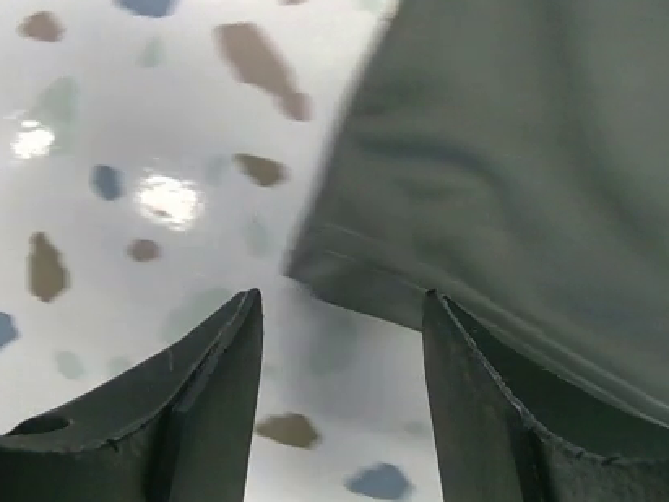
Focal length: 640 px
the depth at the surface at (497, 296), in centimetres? 18 centimetres from the camera.
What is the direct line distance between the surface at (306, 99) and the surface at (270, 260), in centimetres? It comes to 4 centimetres.
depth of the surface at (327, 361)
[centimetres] Its depth is about 18 centimetres.
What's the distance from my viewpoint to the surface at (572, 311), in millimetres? I'd estimate 176 millimetres.
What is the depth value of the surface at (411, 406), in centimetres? That's 19 centimetres.
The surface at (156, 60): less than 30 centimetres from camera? Yep.
